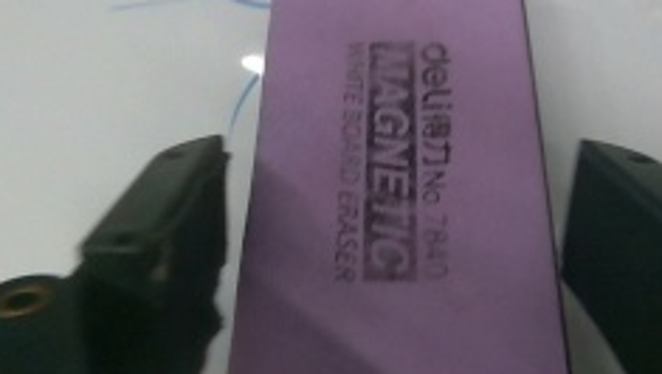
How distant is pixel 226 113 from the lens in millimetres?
150

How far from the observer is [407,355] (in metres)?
0.079

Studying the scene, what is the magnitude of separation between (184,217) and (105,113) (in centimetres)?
9.3

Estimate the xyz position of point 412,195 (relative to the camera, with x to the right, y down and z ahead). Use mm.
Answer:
(11, 1, 84)

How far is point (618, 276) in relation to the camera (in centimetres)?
8.1

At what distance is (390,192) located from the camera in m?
0.084

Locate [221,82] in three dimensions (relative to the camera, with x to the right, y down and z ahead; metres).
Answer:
(-0.028, -0.026, 0.153)

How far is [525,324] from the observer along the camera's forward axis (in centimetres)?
7.8

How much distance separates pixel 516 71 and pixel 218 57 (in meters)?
0.092

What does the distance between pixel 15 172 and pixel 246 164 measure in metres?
0.059

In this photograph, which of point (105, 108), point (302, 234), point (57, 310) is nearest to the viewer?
point (57, 310)

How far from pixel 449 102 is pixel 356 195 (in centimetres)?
1.9

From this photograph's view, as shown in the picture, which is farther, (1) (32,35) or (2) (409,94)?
(1) (32,35)

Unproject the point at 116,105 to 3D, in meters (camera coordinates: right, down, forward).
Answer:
(-0.055, -0.021, 0.156)

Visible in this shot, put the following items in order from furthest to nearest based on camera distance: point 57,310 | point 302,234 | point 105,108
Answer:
point 105,108
point 302,234
point 57,310

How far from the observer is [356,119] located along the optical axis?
0.087 meters

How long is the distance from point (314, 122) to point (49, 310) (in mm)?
42

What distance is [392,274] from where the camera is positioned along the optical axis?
82 mm

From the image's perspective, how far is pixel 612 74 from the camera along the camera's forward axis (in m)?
0.138

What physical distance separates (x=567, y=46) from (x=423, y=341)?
0.095m

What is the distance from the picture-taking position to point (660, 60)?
138 millimetres

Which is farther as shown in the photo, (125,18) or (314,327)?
(125,18)

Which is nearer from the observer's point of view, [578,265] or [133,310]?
[133,310]
